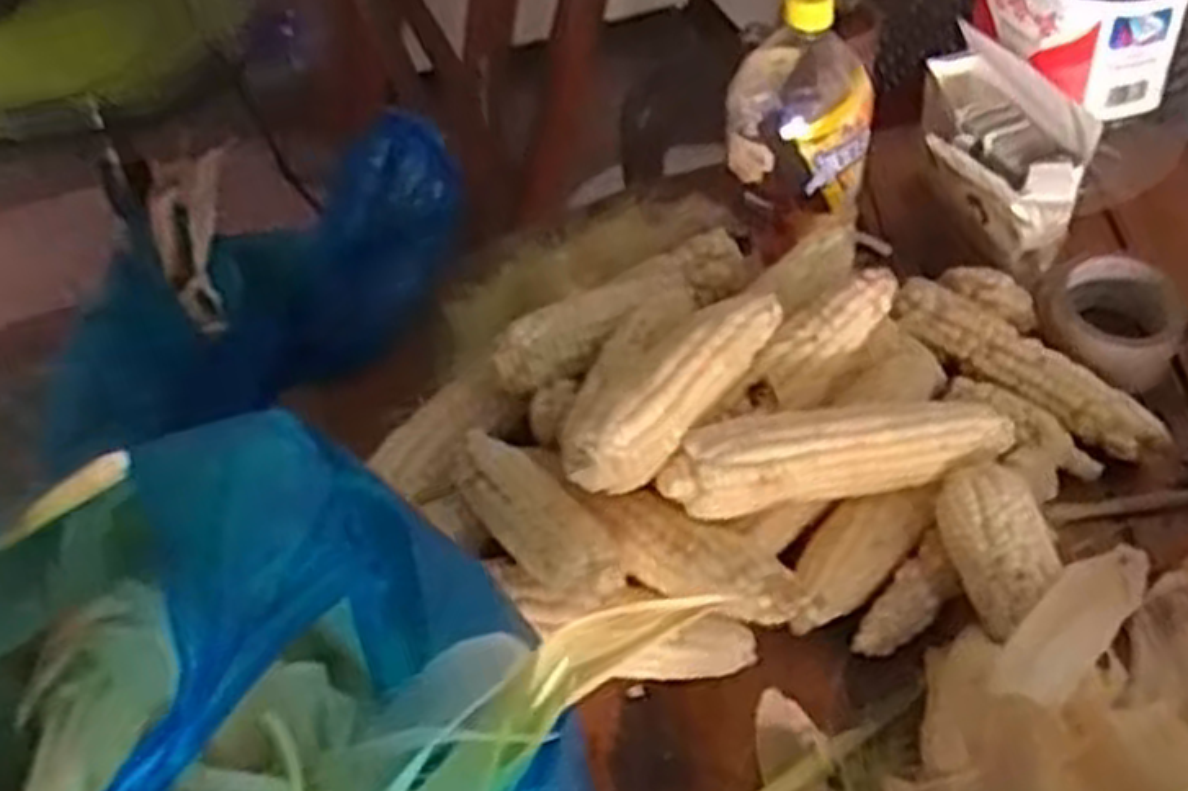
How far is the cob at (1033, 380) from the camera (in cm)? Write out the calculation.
Endpoints: (900, 290), (1165, 454)
True size ≈ 20.5 cm
Size in pixels = sqrt((1165 - 900)^2 + (454 - 290)^2) = 312 px
Focal length ≈ 1260 px
Depth = focal length * true size / size in pixels = 1260 * 20.5 / 312 = 82.8 cm
